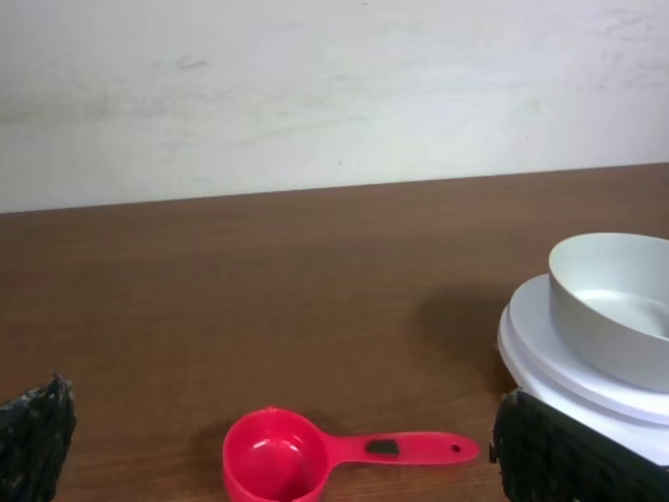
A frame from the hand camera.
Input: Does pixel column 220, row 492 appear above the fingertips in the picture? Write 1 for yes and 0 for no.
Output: 0
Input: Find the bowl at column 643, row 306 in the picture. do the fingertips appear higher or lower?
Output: lower
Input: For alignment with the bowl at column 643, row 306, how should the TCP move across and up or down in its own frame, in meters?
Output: right by 0.247m, then down by 0.101m
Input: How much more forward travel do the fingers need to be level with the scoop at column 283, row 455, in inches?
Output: 4.5in
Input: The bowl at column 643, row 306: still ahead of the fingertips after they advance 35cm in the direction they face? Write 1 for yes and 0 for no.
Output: 0
